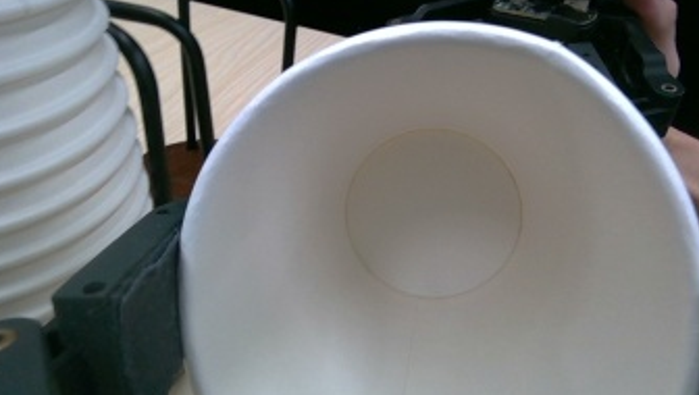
In this image, the depth of the surface at (154, 190) is roughly 17 centimetres.
distance from the surface at (223, 104) to the surface at (146, 63) is roughly 23 centimetres
The surface at (223, 104) appears at a camera distance of 37 centimetres.
Given the surface at (475, 346) and the surface at (146, 63), the farther one from the lens is the surface at (146, 63).
Looking at the surface at (458, 273) and the surface at (59, 269), what sits nearer the lens is the surface at (458, 273).
The distance between the camera and the surface at (633, 1) comes out to 19 centimetres.
